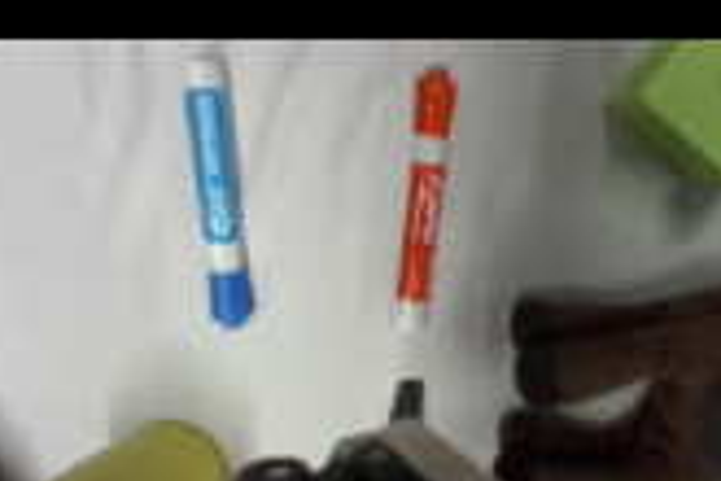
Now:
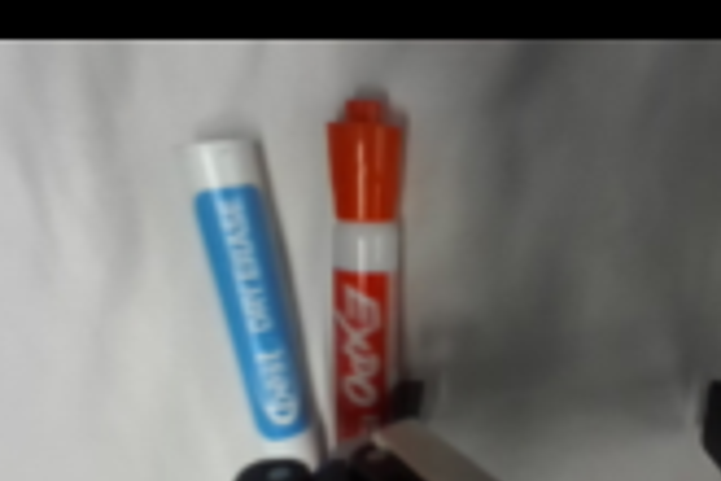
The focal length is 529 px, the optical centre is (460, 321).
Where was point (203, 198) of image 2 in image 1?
[190, 93]
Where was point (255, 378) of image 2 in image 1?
[207, 203]
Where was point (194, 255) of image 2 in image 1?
[180, 131]
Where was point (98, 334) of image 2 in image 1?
[116, 173]
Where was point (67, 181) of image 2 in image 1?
[111, 78]
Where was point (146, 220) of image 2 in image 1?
[154, 107]
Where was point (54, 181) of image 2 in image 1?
[104, 77]
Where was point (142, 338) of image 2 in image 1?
[142, 178]
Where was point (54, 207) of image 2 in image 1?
[101, 93]
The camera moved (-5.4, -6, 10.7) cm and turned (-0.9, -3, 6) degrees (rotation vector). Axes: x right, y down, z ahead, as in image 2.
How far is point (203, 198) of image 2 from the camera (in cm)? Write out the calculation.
Same point in image 1: (190, 93)
Lens distortion: small
Without the rotation = (190, 93) rotated by (0.9, 3, -6) degrees = (200, 117)
Disparity in y = 117 - 198 = -81 px
Pixels from centre = 117 - 321 = -204 px
Depth = (focal length × move down - pixels from centre × move ahead) / disparity = (529 × (-6) - (-204) × 10.7) / (-81) = (-3174 - (-2182.8)) / (-81) = -991.2 / (-81) = 12.2 cm
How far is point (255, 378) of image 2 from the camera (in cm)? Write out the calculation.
Same point in image 1: (207, 203)
Lens distortion: small
Without the rotation = (207, 203) rotated by (0.9, 3, -6) degrees = (228, 222)
Disparity in y = 222 - 378 = -156 px
Pixels from centre = 222 - 321 = -99 px
Depth = (focal length × move down - pixels from centre × move ahead) / disparity = (529 × (-6) - (-99) × 10.7) / (-156) = (-3174 - (-1059.3)) / (-156) = -2114.7 / (-156) = 13.6 cm
